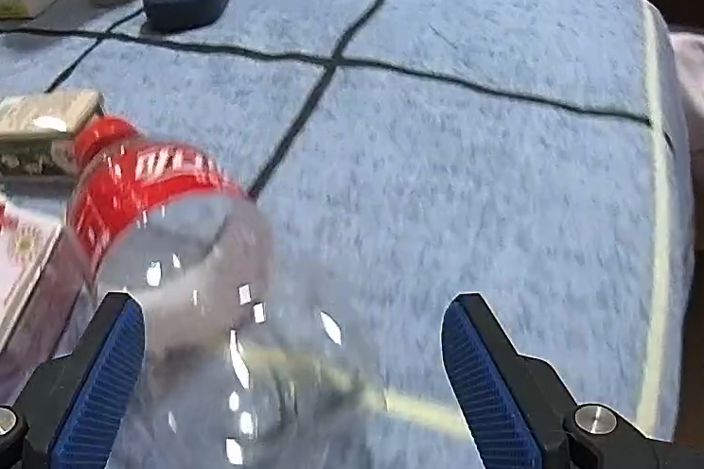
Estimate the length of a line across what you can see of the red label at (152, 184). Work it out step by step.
Actual size ≈ 4.7 cm
Edges: (70, 228), (206, 156)
Size in the image = √((206 - 70)² + (228 - 156)²) = 154 px
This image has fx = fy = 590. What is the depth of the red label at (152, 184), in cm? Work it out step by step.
Depth = focal length · actual size / size in the image = 590 · 4.7 / 154 = 18.0 cm
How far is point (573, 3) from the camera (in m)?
0.306
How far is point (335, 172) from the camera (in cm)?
23.7
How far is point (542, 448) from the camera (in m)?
0.068
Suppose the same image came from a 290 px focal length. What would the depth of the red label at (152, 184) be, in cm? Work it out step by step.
Depth = focal length · actual size / size in the image = 290 · 4.7 / 154 = 8.9 cm
